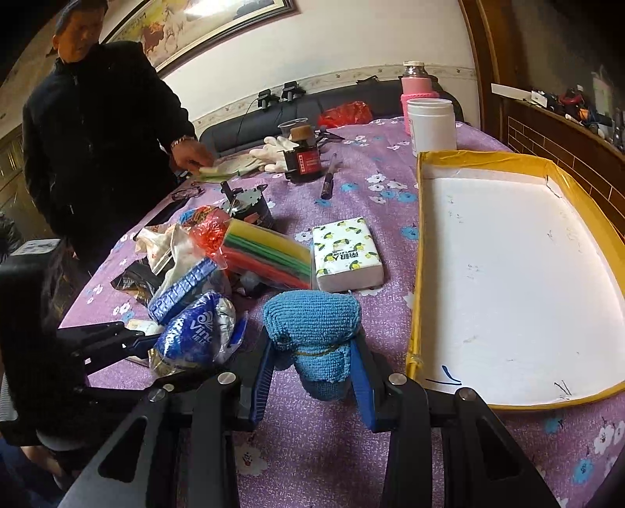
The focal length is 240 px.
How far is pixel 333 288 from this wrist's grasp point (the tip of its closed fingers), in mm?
73

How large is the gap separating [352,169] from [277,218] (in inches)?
6.18

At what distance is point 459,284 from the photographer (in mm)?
167

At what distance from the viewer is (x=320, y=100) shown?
4.109 feet

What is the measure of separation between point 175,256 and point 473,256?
0.281 m

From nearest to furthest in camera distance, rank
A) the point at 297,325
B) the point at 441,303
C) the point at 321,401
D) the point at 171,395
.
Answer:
the point at 171,395
the point at 297,325
the point at 321,401
the point at 441,303

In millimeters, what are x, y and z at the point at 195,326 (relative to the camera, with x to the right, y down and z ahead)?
(-81, 40, 156)

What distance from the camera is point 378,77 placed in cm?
120.1

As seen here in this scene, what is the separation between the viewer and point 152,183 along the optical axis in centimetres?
58.6

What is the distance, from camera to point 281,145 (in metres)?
0.468

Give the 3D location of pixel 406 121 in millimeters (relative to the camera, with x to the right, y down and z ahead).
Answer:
(226, -341, 440)

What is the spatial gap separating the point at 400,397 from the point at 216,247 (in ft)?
0.669

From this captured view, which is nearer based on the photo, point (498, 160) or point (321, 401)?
point (321, 401)

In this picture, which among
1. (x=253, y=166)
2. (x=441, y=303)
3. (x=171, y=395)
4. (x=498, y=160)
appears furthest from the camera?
(x=253, y=166)

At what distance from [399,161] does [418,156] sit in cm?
10.5

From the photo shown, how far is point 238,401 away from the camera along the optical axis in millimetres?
71

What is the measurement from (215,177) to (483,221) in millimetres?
565

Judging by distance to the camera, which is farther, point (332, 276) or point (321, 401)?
point (332, 276)

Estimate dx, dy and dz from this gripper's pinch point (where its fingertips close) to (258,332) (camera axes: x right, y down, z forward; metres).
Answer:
(-0.042, 0.015, 0.062)

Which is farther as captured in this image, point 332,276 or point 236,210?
point 236,210

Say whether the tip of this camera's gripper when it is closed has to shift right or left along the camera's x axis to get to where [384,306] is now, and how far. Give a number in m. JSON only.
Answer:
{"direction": "right", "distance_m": 0.058}

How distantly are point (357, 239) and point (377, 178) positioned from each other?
170 mm

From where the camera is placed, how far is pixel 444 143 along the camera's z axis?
1.010 feet

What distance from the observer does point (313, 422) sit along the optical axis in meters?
0.127

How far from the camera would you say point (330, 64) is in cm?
119.0

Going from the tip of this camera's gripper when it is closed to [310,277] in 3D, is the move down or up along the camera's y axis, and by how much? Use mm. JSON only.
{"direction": "up", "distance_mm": 30}

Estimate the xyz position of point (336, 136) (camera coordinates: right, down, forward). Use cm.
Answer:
(7.2, -33.5, 53.4)
